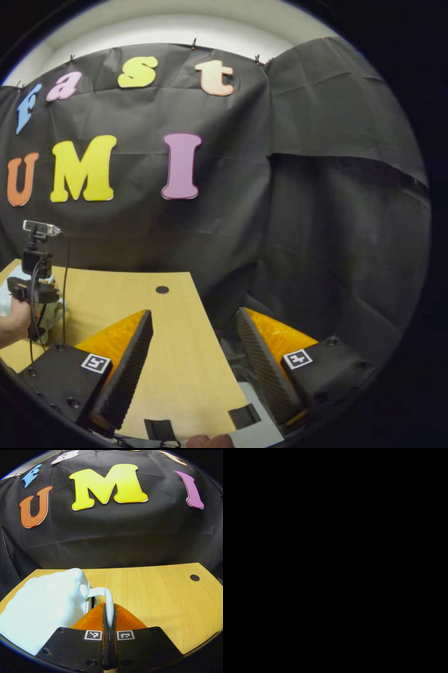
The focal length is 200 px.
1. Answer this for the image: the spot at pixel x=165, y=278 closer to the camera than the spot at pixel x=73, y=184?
no
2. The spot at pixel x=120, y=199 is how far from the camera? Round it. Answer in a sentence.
I'd say 72 cm.
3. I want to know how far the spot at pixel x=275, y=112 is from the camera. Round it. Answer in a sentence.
I'd estimate 91 cm.
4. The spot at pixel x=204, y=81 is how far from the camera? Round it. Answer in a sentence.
It's 74 cm away.
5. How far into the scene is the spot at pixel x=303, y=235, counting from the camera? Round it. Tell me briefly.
89 cm or so.
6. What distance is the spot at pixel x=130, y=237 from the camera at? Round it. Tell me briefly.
Around 78 cm.
